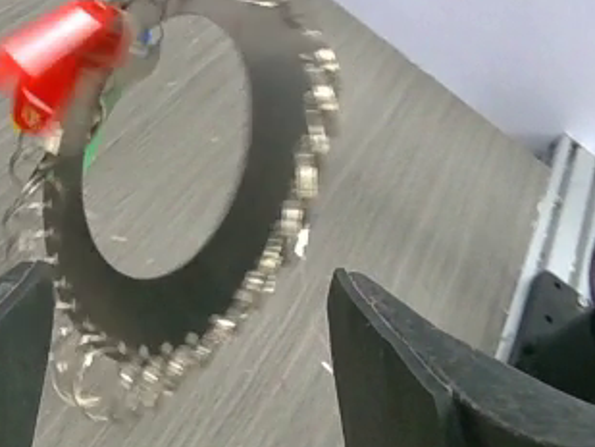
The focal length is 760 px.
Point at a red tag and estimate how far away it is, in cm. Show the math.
Pixel: (37, 66)
Opposite edges: (9, 94), (120, 21)
Size in pixels = sqrt((120 - 9)^2 + (94 - 21)^2) = 133 px
True size: about 4.4 cm
Distance = focal length * true size / size in pixels = 760 * 4.4 / 133 = 25.1 cm
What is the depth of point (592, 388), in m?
0.46
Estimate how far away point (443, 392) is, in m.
0.08
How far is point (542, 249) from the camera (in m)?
0.61
